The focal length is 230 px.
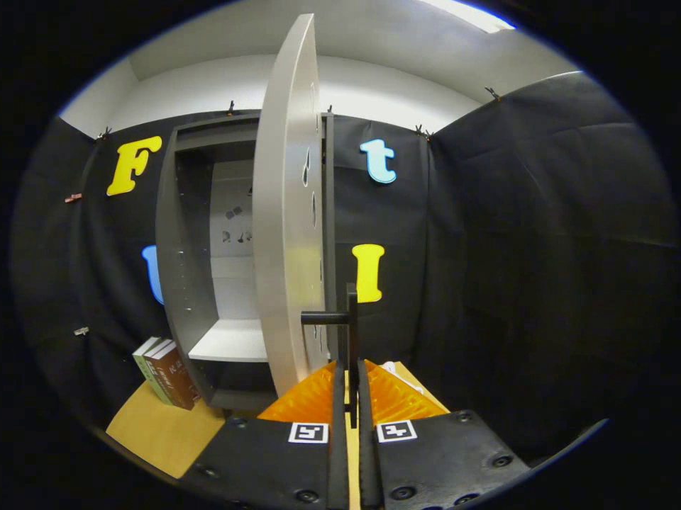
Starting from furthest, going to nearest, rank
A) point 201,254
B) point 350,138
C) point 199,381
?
point 350,138, point 201,254, point 199,381

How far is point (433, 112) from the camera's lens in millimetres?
1380

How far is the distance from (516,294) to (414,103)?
1.640 meters

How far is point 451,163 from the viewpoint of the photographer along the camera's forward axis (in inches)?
42.60

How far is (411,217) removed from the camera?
130.1 centimetres

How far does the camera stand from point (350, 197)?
1.199 metres

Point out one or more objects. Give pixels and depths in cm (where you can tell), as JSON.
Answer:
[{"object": "pale shelf", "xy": [233, 340], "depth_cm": 55.6}, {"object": "door", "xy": [286, 212]}, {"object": "cabinet", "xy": [179, 234], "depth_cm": 49.6}, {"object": "bench", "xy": [162, 432]}, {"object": "books", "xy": [167, 372], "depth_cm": 45.7}]

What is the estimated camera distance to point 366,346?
126.7 cm

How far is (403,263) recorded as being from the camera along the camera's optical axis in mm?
1300

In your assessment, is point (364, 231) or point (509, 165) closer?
point (509, 165)

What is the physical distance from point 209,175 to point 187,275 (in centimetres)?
39.9

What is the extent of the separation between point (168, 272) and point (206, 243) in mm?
257

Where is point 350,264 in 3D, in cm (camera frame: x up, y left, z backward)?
(-5.7, -5.4, -121.7)

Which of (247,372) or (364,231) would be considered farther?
(364,231)

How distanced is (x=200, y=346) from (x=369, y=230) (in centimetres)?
100.9

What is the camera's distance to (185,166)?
1.593 feet

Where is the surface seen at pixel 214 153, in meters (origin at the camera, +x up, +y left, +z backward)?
(0.323, 0.347, -0.514)

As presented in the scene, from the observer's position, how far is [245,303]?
2.408 feet
